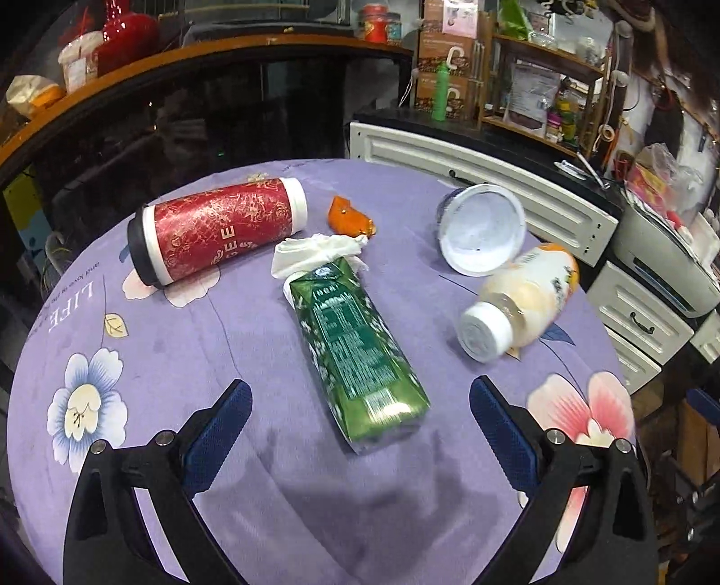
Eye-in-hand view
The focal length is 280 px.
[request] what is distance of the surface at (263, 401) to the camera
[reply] 6.7 inches.
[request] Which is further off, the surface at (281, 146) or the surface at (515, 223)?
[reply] The surface at (281, 146).
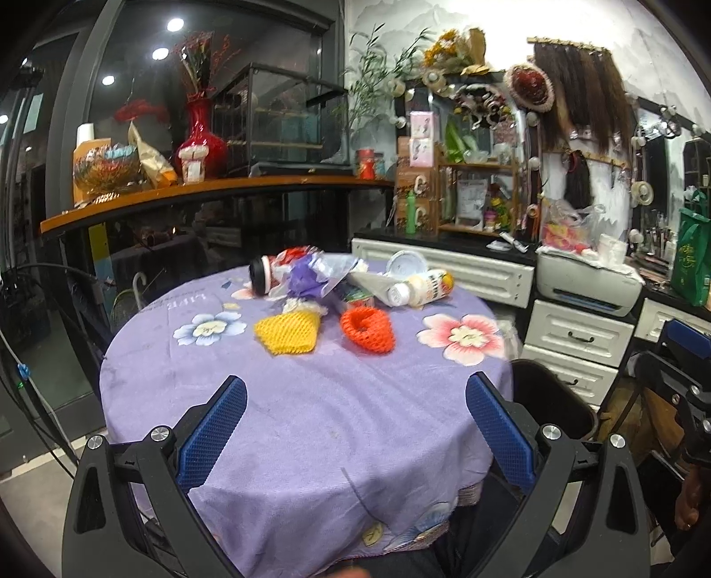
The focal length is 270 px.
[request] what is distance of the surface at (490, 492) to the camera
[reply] 12.9 inches.
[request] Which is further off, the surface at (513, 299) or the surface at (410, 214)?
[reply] The surface at (410, 214).
